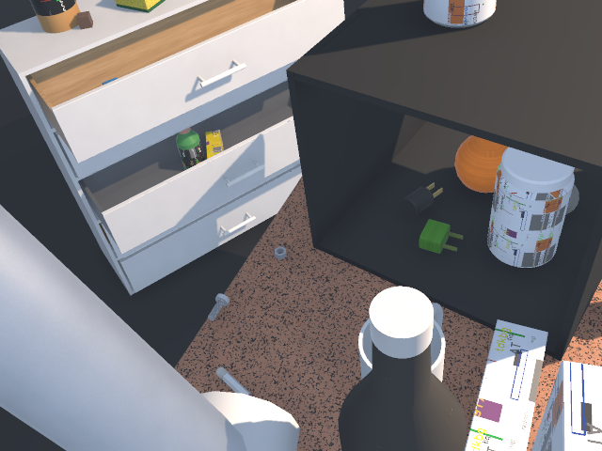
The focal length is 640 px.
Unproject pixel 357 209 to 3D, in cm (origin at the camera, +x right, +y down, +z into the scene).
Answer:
(6.8, -2.0, 76.1)

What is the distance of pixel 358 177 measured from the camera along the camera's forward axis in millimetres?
750

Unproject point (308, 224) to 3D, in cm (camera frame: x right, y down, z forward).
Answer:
(0.8, -0.2, 76.4)

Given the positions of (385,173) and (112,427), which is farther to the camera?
(385,173)

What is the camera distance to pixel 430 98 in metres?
0.513

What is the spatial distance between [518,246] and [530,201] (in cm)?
6.5

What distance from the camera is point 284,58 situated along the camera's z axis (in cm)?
141.1

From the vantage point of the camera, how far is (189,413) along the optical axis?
300 millimetres

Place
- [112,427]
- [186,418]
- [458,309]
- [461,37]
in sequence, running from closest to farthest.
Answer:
[112,427] < [186,418] < [461,37] < [458,309]

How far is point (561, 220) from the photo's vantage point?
62.6cm

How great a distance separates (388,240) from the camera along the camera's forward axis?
2.366 feet

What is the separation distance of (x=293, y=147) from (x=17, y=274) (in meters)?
1.390

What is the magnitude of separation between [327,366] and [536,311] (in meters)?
0.215

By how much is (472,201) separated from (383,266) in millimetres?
143

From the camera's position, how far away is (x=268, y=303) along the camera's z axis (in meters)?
0.688

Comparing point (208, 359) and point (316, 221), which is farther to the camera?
point (316, 221)

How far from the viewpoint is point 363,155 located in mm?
739

